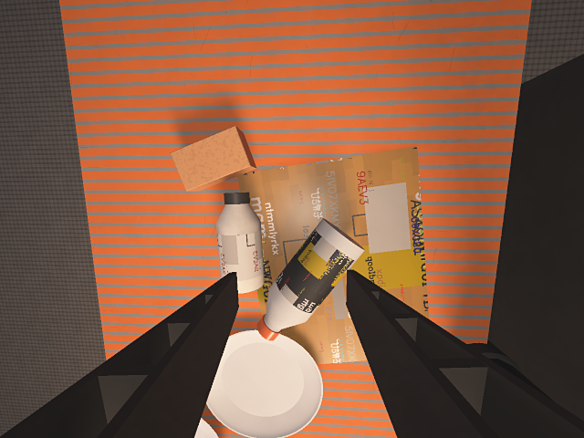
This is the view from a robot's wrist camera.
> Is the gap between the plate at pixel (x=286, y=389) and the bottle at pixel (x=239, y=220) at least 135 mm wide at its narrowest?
no
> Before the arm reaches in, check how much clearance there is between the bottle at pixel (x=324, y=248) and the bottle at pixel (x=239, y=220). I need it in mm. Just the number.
9
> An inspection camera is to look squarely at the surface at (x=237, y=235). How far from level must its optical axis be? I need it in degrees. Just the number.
77
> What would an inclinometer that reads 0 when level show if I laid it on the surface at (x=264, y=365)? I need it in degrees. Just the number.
0
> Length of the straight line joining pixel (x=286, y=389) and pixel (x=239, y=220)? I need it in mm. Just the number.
265
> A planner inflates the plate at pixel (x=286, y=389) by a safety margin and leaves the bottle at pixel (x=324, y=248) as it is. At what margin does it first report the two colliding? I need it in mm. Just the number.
10
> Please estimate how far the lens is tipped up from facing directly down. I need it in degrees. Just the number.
9
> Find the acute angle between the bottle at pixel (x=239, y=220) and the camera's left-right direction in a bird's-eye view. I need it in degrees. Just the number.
88
